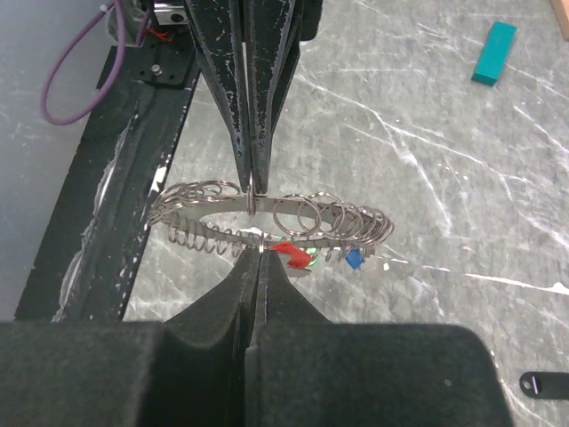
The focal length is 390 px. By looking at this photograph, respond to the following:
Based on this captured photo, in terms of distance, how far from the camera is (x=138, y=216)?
42.8 cm

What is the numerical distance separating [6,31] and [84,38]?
4.79 inches

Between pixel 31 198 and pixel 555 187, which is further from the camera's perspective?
pixel 31 198

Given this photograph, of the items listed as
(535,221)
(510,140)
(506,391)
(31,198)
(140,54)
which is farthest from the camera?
(140,54)

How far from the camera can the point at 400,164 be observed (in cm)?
41.9

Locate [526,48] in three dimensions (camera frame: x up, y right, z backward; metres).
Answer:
(0.190, 0.278, -0.445)

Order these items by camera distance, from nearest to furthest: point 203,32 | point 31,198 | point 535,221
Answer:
point 203,32 < point 535,221 < point 31,198

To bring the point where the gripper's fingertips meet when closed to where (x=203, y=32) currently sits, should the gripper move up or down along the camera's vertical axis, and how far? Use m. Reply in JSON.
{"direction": "up", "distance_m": 0.083}

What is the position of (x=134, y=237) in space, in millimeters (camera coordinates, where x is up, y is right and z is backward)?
(-27, -165, -421)

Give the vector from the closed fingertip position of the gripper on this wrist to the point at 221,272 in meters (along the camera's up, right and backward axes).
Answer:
(-0.044, -0.057, -0.255)

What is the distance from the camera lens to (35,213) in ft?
1.44

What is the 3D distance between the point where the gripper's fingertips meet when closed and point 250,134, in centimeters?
5.0

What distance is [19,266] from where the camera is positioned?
42.1cm

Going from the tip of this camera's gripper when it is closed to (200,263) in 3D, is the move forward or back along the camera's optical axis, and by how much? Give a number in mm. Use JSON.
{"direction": "forward", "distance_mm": 259}

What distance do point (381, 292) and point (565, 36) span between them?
0.36 metres

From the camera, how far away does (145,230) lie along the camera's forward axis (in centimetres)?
42.3

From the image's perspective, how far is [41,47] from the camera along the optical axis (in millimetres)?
505

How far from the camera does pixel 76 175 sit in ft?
1.46

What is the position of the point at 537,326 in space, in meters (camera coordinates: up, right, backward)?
(-0.105, 0.236, -0.363)

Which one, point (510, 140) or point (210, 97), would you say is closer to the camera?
point (510, 140)

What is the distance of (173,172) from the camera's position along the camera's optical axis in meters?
0.44

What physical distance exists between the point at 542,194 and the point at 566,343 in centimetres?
14.5

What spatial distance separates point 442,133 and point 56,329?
1.466 ft

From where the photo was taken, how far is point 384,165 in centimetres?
42.0

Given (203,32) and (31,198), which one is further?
(31,198)

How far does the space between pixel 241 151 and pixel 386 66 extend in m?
0.36

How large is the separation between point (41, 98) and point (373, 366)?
570 millimetres
